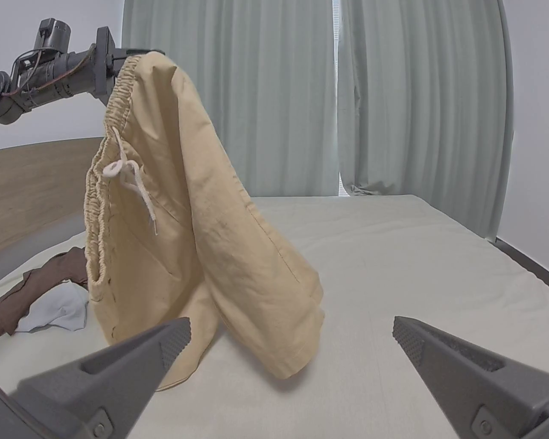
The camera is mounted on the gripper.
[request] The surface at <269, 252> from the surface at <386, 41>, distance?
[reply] 150.8 cm.
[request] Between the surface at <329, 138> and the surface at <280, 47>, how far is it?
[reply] 66.5 cm.
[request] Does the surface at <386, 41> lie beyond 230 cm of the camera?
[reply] Nope.
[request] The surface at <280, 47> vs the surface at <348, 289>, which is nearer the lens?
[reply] The surface at <348, 289>.
